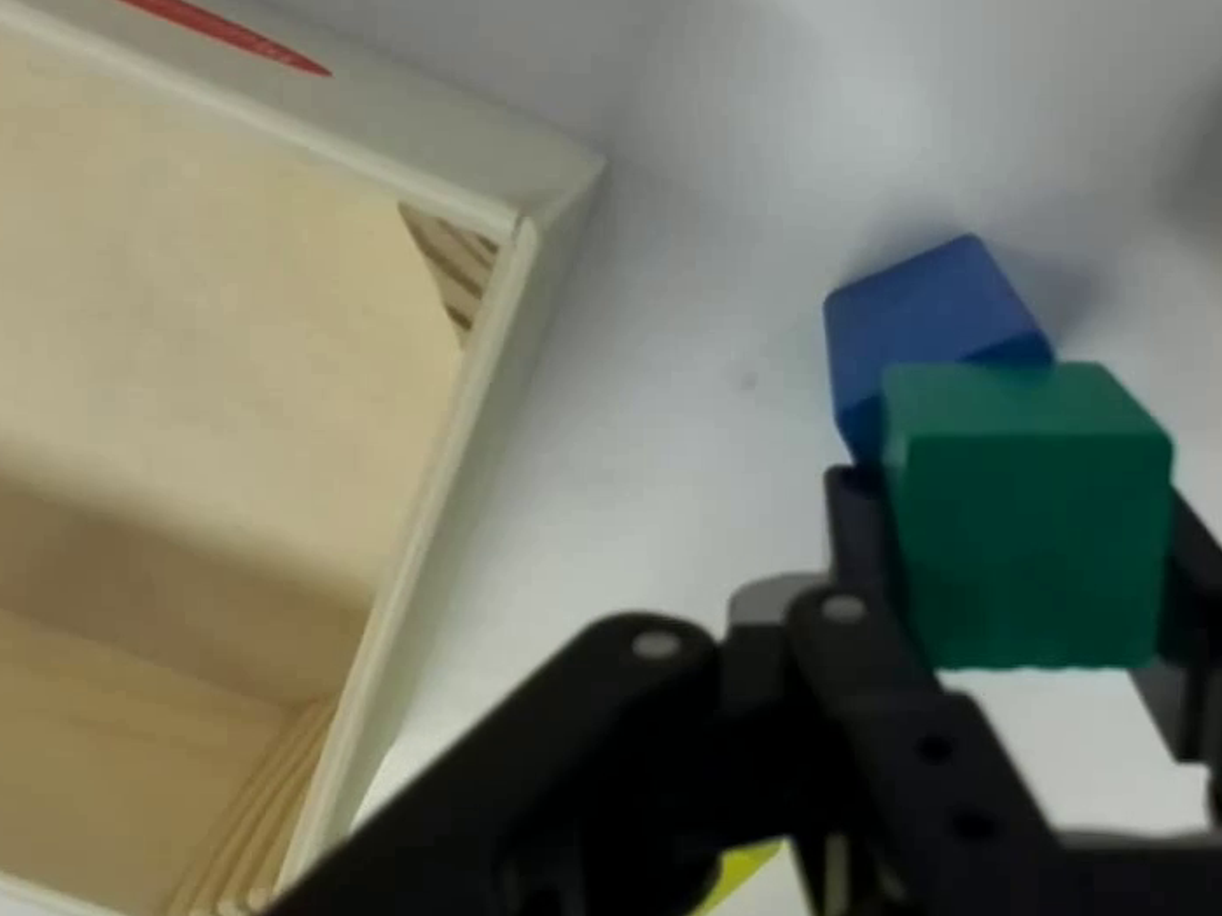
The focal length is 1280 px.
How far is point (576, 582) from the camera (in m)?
0.247
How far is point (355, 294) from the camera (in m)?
0.227
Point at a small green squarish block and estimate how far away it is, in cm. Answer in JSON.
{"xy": [1035, 521], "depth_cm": 14.2}
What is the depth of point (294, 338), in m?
0.230
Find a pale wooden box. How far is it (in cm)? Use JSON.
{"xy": [446, 495], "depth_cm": 17.1}
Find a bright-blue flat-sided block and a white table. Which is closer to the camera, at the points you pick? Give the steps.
Bright-blue flat-sided block: pixel (925, 312), depth ≈ 19.3 cm
White table: pixel (691, 495), depth ≈ 24.0 cm
Compare the depths: 19.3 < 24.0
Closer: bright-blue flat-sided block
